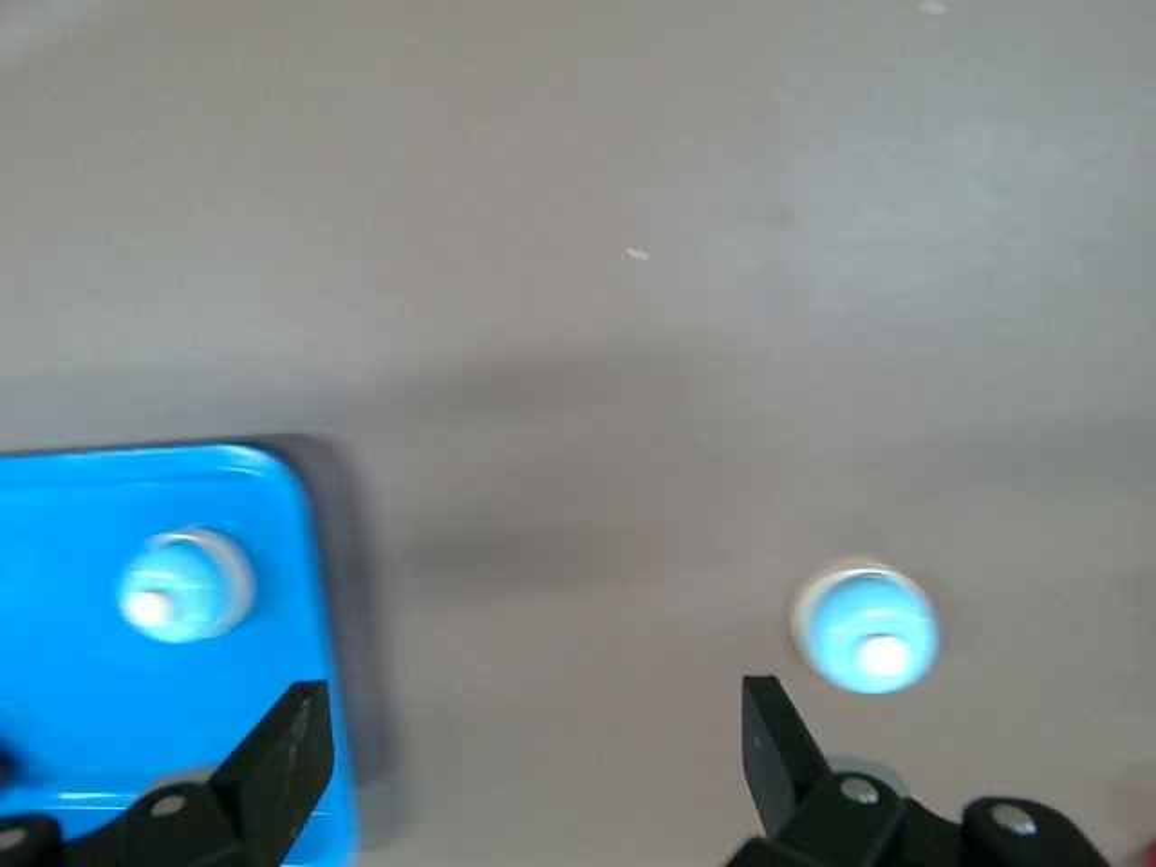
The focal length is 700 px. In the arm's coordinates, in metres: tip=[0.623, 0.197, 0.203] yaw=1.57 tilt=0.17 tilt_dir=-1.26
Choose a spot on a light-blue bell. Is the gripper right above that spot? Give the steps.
Light-blue bell: pixel (866, 629)
Where the gripper would land: (622, 483)
Error right in the picture: about 0.118 m
Error up in the picture: about -0.060 m
Picture right, in the arm's axes = (cos(yaw), sin(yaw)) = (cos(1.57), sin(1.57)) = (0.001, 1.000)
Picture up, in the arm's axes = (-sin(yaw), cos(yaw)) = (-1.000, 0.001)
Move = error right * picture right + error up * picture up = 0.118 * (0.001, 1.000) + (-0.060) * (-1.000, 0.001) = (0.060, 0.118) m
New position = tip + move = (0.623, 0.197) + (0.060, 0.118) = (0.683, 0.315) m
Distance to move = sqrt(0.060^2 + 0.118^2) = 0.132 m
Lined up (within 0.02 m)? 0.132 >= 0.02, so no
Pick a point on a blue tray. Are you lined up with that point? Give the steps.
Blue tray: pixel (111, 488)
Where the gripper would land: (622, 483)
Error right in the picture: about -0.301 m
Error up in the picture: about -0.008 m
Picture right, in the arm's axes = (cos(yaw), sin(yaw)) = (cos(1.57), sin(1.57)) = (0.001, 1.000)
Picture up, in the arm's axes = (-sin(yaw), cos(yaw)) = (-1.000, 0.001)
Move = error right * picture right + error up * picture up = -0.301 * (0.001, 1.000) + (-0.008) * (-1.000, 0.001) = (0.008, -0.301) m
New position = tip + move = (0.623, 0.197) + (0.008, -0.301) = (0.631, -0.104) m
Distance to move = sqrt(0.008^2 + (-0.301)^2) = 0.301 m
Lined up (within 0.02 m)? 0.301 >= 0.02, so no
